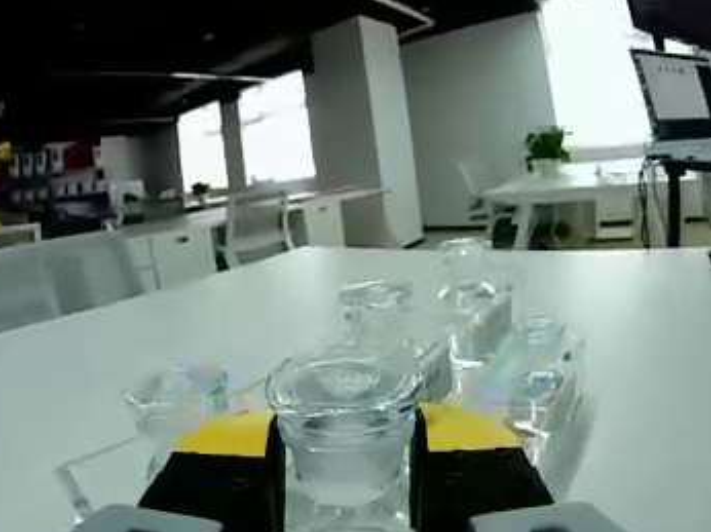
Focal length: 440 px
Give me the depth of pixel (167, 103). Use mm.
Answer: 5508
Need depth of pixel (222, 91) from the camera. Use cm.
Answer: 543
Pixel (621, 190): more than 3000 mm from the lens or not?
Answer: Nope.
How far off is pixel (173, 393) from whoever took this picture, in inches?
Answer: 5
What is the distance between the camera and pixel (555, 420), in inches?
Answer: 11
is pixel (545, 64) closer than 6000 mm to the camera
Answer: Yep.
